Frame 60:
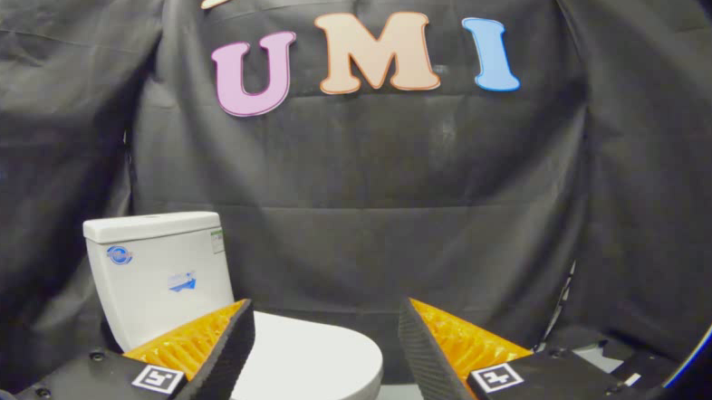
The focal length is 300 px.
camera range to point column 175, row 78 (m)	0.849
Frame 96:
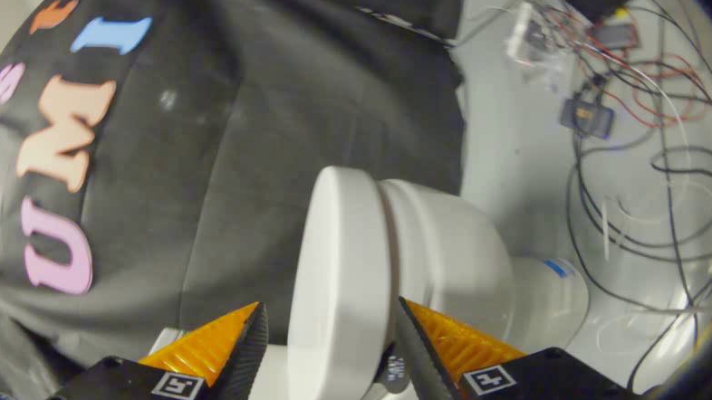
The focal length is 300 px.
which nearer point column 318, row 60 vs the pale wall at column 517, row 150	pale wall at column 517, row 150
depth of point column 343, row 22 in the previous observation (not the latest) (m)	0.772
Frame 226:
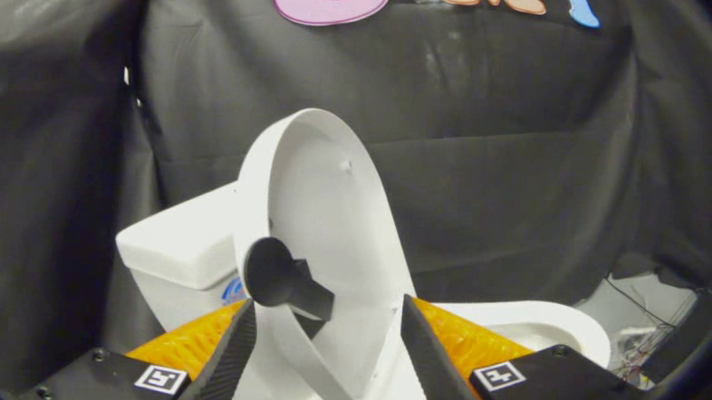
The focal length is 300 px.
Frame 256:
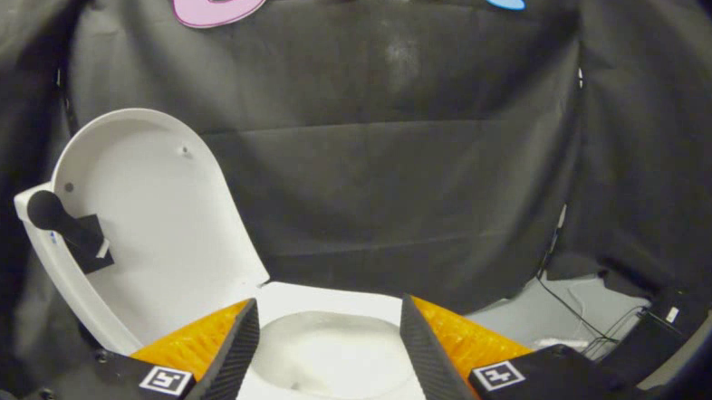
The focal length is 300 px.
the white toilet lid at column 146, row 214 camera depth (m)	0.370
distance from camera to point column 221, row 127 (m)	0.649
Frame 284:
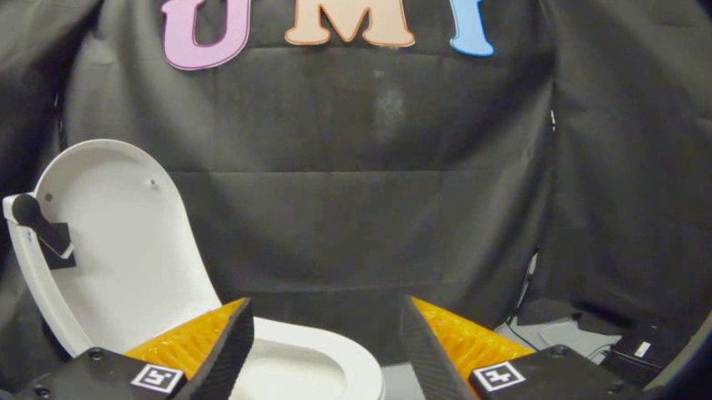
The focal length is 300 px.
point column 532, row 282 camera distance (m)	0.952
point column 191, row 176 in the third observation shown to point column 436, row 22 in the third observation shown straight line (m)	0.713
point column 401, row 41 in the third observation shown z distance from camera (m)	0.568
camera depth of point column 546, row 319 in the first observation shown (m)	0.815
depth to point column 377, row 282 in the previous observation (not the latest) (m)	0.861
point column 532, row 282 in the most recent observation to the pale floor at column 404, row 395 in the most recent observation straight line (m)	0.658
